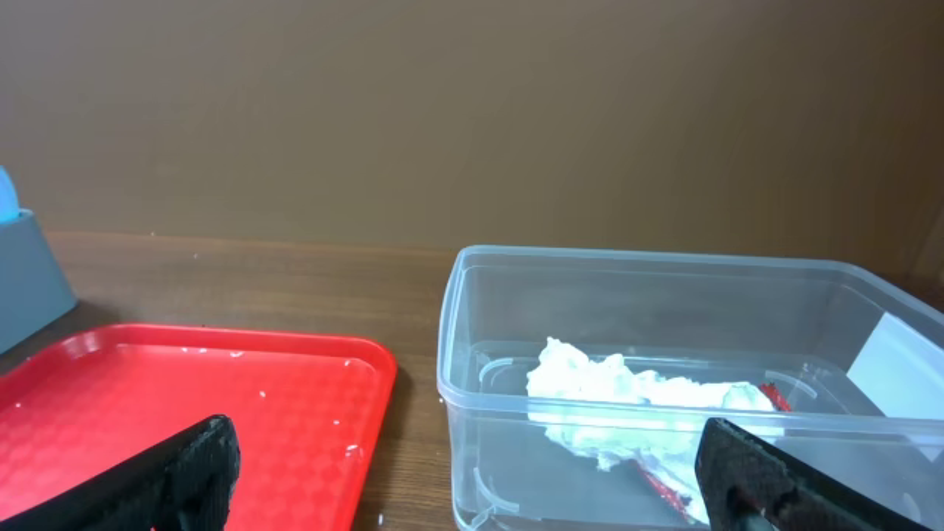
Distance the end effector must still advance to come level with the red tray located at [193, 398] in m? 0.22 m
Distance the end effector must still advance to come level with the tub located at [665, 295] in m? 0.28 m
How far do the fingertips need to slide left or right to match up with the red tray located at [193, 398] in m? 0.21 m left
Horizontally speaking, is the tub located at [665, 295] right of the tool tip? Yes or no? yes
